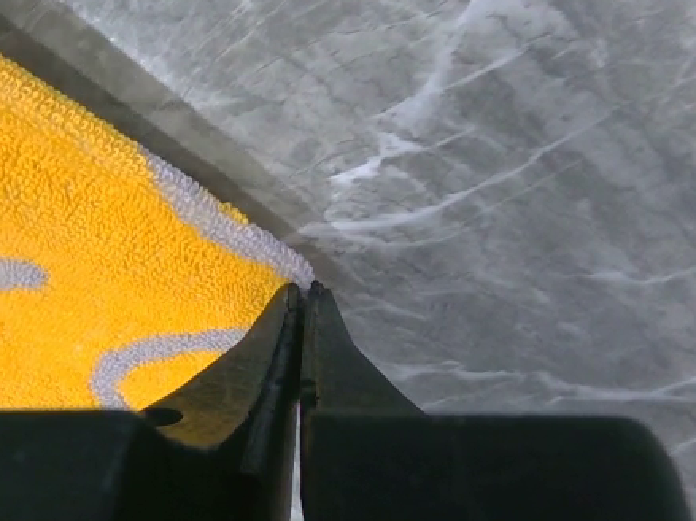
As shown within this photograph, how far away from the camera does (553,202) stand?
150 mm

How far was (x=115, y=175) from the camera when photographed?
13.7cm

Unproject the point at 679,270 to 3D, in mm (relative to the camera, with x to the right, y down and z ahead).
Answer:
(82, 2, 157)

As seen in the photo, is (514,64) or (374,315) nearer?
(514,64)

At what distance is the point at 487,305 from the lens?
0.16m

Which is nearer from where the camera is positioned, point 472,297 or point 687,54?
point 687,54

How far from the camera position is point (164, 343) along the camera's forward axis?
0.16 meters

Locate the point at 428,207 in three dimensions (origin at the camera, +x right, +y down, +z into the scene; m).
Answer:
(0.019, -0.013, 0.152)

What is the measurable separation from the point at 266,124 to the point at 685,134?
3.78 inches

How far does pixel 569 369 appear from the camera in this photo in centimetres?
17.0

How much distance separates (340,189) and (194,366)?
59mm

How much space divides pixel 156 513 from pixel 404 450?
1.6 cm

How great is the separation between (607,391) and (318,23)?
0.402 feet

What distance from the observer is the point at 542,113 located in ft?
0.46

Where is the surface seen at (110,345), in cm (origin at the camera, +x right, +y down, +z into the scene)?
(-6.1, 2.2, 16.0)

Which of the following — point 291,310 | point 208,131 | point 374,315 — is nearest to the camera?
point 291,310

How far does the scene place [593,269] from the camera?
0.517ft

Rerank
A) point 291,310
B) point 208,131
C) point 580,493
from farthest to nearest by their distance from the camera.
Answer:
point 208,131
point 291,310
point 580,493

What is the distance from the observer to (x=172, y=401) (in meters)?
0.08

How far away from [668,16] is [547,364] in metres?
0.09

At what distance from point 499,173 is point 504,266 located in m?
0.02

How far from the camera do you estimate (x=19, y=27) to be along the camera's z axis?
5.34 inches
